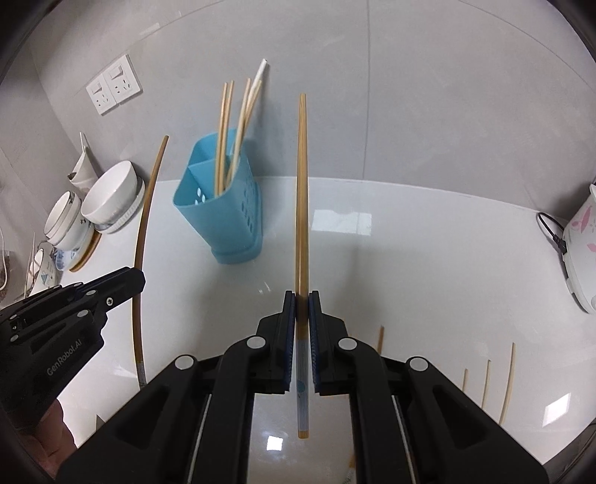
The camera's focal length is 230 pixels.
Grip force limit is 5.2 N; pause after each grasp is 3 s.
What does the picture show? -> A black gripper holds a chopstick over a white countertop, with a blue utensil holder, white bowls and more sticks around it.
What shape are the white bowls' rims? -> Round
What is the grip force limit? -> 5.2 N
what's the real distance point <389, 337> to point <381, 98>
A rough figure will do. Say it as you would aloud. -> Three hundred twelve millimetres
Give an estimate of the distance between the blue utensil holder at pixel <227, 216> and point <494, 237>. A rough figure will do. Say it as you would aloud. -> Four hundred thirty-seven millimetres
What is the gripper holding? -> A long, thin wooden chopstick
